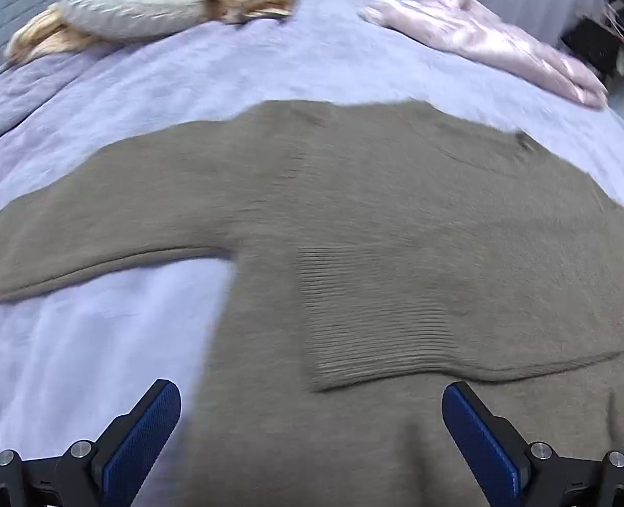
How far is the lilac bedspread at <51, 351> from where the picture was taken? Answer in a sentence. The camera is 0.128 m from the lilac bedspread at <51, 351>.
So how far away from us is the olive-brown knit sweater at <408, 229> in this picture? Answer in a sentence. The camera is 0.198 m from the olive-brown knit sweater at <408, 229>.
closest to cam between the spot at pixel <300, 203> and the spot at pixel <361, 337>? Tell me briefly. The spot at pixel <361, 337>, it seems.
Judging by depth only, is the spot at pixel <307, 308> nearer to the viewer than the spot at pixel <427, 205>? (yes/no) yes
Find the distance between the spot at pixel <427, 205> and the spot at pixel <328, 113>. Tell me briefly. About 0.130 m.
